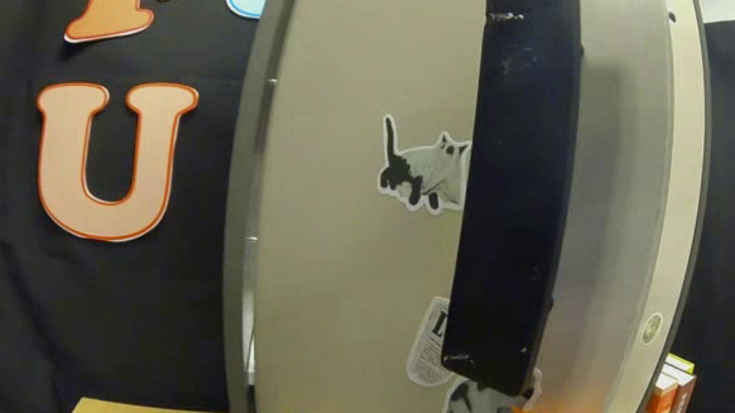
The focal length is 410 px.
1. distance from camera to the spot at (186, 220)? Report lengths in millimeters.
approximately 618 mm
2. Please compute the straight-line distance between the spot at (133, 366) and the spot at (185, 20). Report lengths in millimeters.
approximately 706 mm
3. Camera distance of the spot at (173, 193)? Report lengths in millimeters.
approximately 608 mm
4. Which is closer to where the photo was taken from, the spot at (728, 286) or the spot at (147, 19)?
the spot at (147, 19)
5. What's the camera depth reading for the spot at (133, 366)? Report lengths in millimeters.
approximately 606 mm
